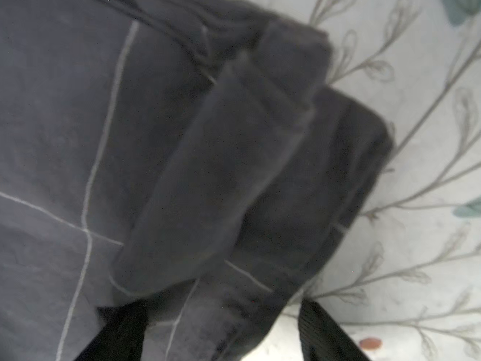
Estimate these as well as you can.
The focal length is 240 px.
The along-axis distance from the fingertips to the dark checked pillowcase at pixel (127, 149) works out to 1.6cm.
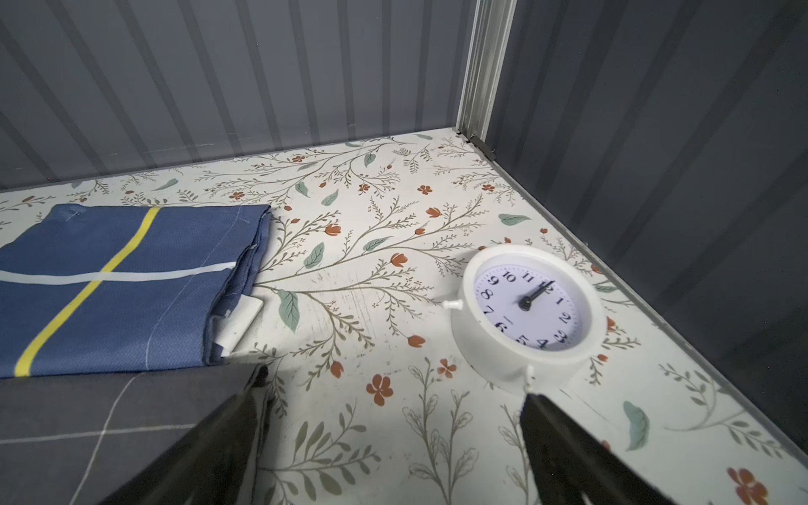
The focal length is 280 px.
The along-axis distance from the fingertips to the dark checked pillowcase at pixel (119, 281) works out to 11.1cm.
